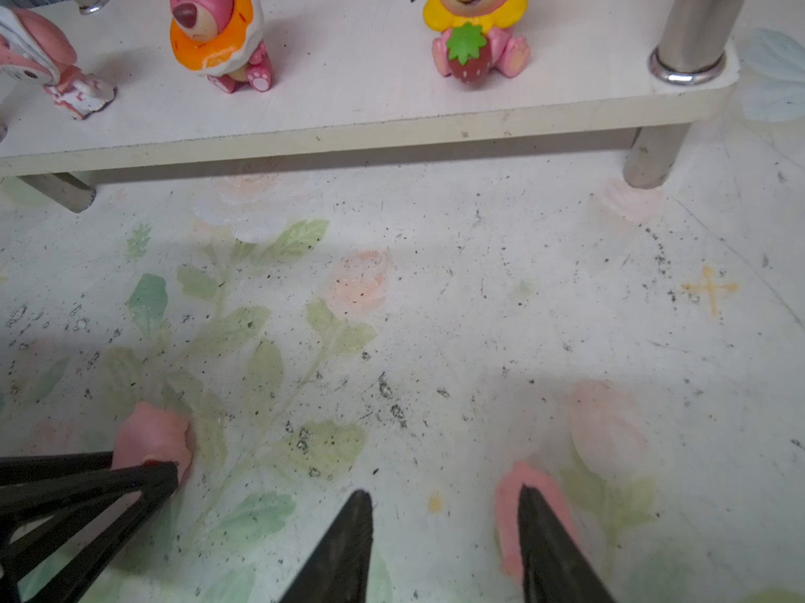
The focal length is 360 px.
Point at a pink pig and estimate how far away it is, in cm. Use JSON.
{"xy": [15, 26], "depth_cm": 20.1}
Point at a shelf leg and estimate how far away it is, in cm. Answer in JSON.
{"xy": [660, 141], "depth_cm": 18.7}
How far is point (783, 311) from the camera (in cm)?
17.6
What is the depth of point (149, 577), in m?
0.185
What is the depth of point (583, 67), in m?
0.174
